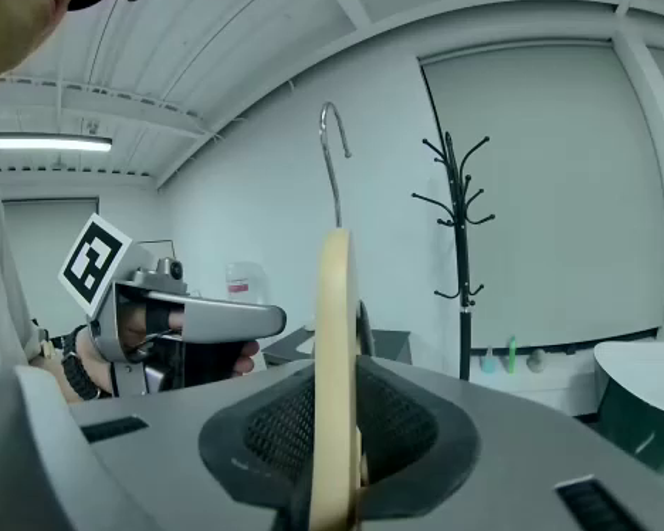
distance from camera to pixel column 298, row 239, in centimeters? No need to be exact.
159 cm
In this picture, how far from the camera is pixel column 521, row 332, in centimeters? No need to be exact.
103 cm
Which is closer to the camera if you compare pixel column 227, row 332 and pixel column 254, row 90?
Pixel column 227, row 332
